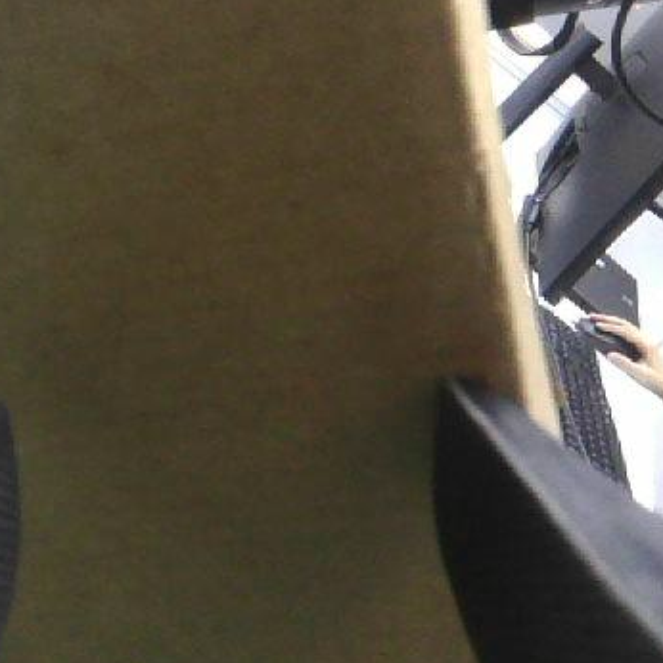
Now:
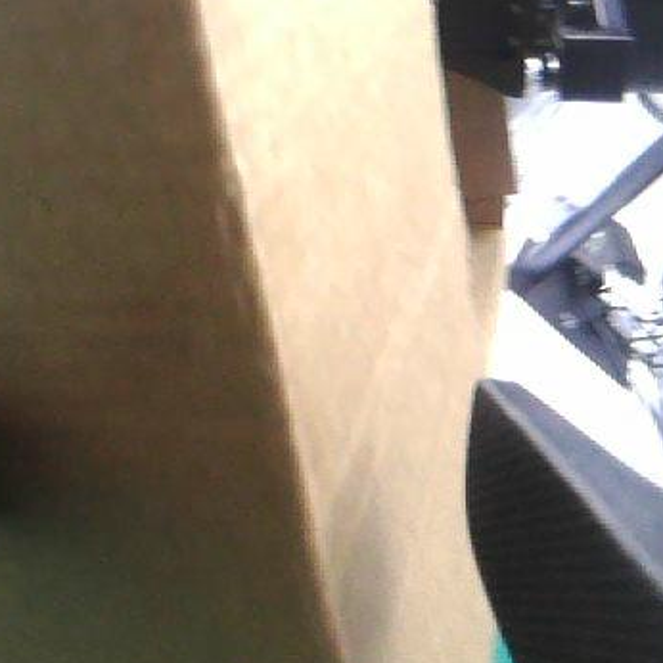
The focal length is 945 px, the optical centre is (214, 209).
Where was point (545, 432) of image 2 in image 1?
on the gripper
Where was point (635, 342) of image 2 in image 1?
hidden
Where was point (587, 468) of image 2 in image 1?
on the gripper
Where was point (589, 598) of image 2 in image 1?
on the gripper
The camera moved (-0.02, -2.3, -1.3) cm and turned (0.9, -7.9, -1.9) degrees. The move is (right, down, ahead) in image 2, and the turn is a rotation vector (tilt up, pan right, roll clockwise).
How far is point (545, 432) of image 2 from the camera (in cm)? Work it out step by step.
In image 1: it moves with the camera, so can't triangulate
Estimated depth ≈ 10.0 cm
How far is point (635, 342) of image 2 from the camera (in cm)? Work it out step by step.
In image 1: hidden, so can't triangulate
Estimated depth ≈ 120.5 cm
